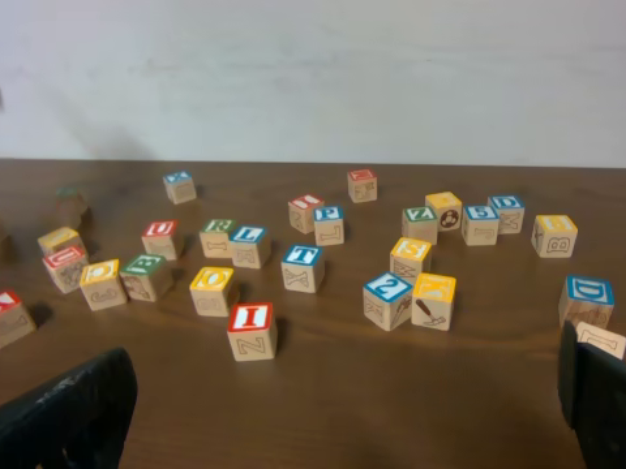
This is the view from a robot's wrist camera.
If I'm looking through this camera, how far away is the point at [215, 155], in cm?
67.1cm
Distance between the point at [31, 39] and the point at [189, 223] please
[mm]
408mm
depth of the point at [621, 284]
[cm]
34.3cm
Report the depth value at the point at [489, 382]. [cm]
27.6cm
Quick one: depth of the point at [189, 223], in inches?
20.1in
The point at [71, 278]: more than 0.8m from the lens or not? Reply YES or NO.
NO
